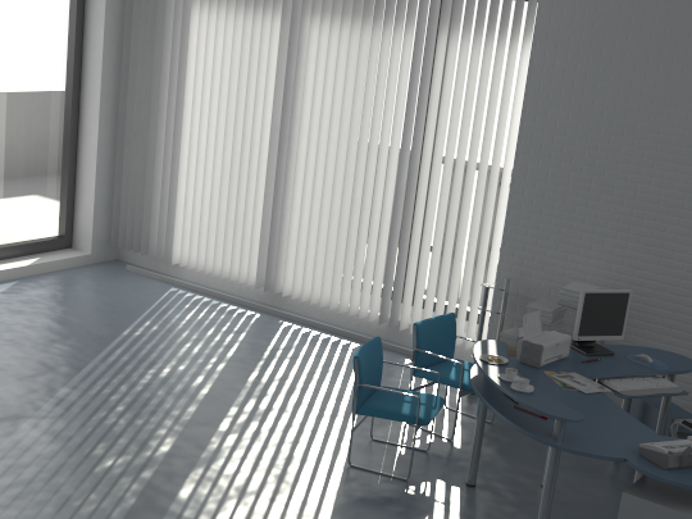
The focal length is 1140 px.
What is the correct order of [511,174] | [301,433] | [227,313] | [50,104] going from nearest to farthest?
1. [301,433]
2. [511,174]
3. [227,313]
4. [50,104]

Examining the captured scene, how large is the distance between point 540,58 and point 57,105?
4.69 meters

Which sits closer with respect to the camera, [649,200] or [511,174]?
[649,200]

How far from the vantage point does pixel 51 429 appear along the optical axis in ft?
22.9

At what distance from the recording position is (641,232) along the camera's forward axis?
818cm

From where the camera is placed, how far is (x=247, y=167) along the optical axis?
1018 cm

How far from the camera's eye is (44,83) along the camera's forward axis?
34.2 feet

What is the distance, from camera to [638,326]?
828cm

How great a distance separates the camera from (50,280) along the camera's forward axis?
10.3 meters

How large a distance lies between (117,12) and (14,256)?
2488 mm

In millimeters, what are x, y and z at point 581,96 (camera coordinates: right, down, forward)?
(1672, -1160, 8285)

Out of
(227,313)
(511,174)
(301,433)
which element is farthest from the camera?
(227,313)

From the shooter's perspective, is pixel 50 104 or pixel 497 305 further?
pixel 50 104

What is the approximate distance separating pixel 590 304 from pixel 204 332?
342 cm

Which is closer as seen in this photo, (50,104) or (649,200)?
(649,200)

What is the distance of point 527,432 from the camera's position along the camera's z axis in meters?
5.83

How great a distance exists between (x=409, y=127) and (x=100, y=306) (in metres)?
3.03

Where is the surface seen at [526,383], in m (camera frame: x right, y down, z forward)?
(0.93, 0.65, 5.99)

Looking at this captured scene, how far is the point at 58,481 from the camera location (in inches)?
248

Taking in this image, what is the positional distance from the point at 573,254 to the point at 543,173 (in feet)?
2.07

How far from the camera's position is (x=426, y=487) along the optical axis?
684 centimetres

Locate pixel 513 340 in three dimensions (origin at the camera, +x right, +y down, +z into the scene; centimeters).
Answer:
(122, 59, 839)

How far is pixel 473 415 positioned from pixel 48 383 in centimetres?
300
